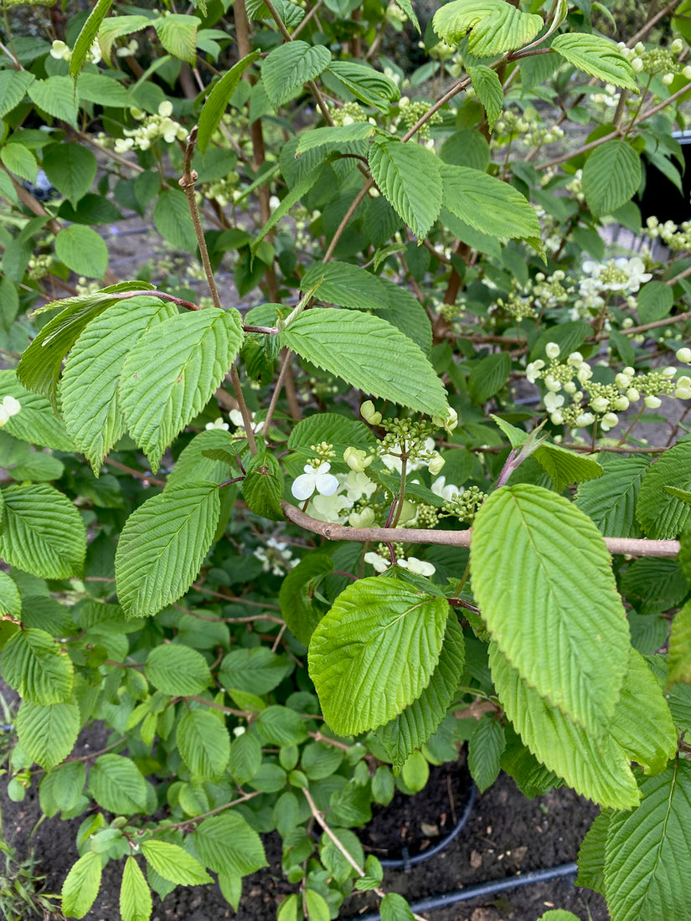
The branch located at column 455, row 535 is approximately 0.6 cm in width.
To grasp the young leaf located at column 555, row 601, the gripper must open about 4.5 cm.
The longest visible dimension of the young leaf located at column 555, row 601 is 8.7 cm.
